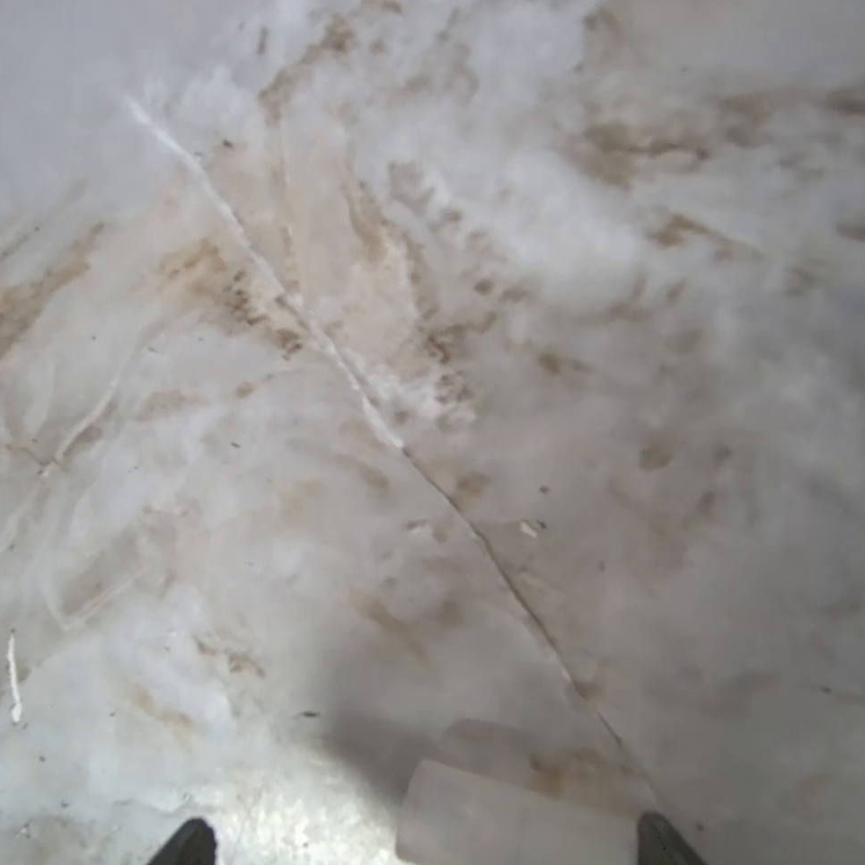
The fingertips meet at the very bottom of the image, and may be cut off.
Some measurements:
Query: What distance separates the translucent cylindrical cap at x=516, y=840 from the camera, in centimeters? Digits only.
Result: 10.3
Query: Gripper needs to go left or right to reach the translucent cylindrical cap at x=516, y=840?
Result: right
